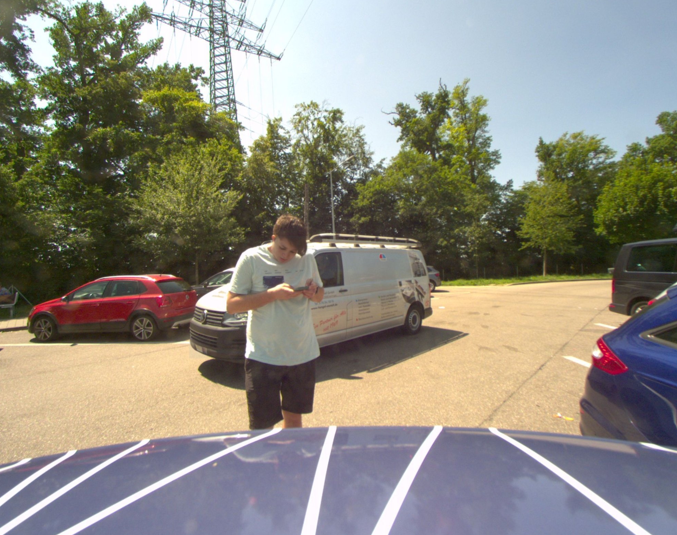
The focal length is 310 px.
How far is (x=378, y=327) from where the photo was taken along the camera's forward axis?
19.1 ft

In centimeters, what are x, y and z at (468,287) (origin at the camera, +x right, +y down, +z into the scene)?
(845, 129, 2043)

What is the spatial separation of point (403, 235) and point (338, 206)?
7121mm

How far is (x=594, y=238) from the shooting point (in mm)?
38794

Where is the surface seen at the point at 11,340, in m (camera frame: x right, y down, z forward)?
(-8.48, 1.88, 7.92)

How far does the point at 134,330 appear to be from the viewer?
6.77 meters

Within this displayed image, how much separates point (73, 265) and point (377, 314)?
2090cm

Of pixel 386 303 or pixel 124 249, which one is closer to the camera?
pixel 386 303

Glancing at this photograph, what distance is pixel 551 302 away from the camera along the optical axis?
1259 centimetres

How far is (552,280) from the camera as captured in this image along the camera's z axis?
22794 mm

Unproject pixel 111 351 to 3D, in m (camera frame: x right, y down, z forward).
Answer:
(-4.90, 1.80, 6.64)

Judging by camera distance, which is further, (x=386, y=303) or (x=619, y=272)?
(x=619, y=272)

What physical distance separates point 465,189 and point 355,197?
11.5 metres

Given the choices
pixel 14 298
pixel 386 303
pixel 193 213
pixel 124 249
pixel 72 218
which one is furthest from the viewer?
pixel 72 218

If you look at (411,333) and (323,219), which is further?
(323,219)

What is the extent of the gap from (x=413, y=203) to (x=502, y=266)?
1340 centimetres

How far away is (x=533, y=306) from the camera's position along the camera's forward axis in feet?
38.0

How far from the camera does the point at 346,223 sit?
92.7 feet

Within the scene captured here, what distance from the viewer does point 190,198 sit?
16269mm

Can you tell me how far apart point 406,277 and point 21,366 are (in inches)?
300

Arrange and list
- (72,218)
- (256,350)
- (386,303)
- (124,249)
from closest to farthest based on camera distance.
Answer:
1. (256,350)
2. (386,303)
3. (124,249)
4. (72,218)

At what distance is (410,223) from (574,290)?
47.1ft

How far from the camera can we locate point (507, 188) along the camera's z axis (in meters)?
39.2
